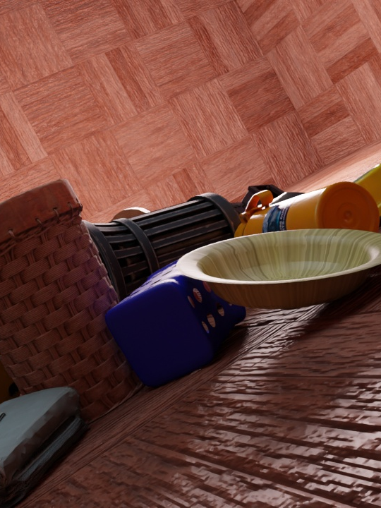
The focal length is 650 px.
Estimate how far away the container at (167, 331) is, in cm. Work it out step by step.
Endpoints: (146, 385), (242, 306)
Actual size: about 11.6 cm
Size in the image = sqrt((242 - 146)^2 + (385 - 306)^2) = 124 px
Depth = focal length * actual size / size in the image = 650 * 11.6 / 124 = 60.8 cm
